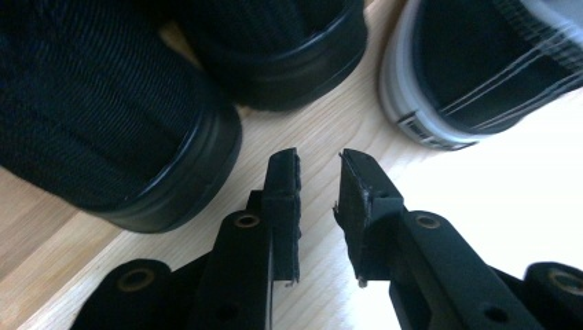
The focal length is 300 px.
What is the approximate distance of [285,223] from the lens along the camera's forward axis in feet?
0.25

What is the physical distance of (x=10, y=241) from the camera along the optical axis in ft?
0.51

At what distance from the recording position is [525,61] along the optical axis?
0.301 feet

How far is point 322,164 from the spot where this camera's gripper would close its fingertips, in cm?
4.9

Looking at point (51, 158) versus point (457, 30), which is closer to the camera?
point (51, 158)

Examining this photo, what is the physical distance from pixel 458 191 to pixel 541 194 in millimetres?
42

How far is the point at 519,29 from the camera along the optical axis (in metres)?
0.09

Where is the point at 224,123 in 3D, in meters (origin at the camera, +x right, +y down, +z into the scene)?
(-0.029, -0.018, 0.129)

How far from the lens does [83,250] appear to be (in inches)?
5.92

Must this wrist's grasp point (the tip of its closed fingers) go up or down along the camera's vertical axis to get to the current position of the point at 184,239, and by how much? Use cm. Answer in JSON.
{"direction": "down", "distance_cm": 3.2}

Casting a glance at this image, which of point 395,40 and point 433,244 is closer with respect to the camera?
point 433,244

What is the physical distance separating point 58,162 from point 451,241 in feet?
0.34

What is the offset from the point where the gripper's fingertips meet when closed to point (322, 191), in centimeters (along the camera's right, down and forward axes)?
(0.7, 0.7, 4.5)

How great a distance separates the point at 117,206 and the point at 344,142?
111 millimetres

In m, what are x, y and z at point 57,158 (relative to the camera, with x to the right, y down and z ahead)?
(-0.067, -0.002, 0.084)

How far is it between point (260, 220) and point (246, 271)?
0.02 m

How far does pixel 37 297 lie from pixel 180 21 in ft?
0.50

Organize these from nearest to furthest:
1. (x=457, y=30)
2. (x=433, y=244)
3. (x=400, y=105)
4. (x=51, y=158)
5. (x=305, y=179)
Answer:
(x=433, y=244) < (x=51, y=158) < (x=457, y=30) < (x=400, y=105) < (x=305, y=179)

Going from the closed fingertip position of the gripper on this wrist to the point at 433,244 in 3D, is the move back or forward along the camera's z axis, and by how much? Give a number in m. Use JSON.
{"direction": "back", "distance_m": 0.050}

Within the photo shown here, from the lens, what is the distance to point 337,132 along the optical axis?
0.541 feet

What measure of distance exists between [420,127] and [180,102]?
0.339 feet

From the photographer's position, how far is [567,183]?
15.3 centimetres

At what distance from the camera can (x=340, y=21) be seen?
0.12m

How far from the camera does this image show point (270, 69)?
0.12 metres

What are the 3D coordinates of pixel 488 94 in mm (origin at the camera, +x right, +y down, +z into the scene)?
(70, -25, 105)

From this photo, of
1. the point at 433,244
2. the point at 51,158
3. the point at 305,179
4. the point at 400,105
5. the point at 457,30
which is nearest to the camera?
the point at 433,244

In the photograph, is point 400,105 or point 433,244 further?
point 400,105
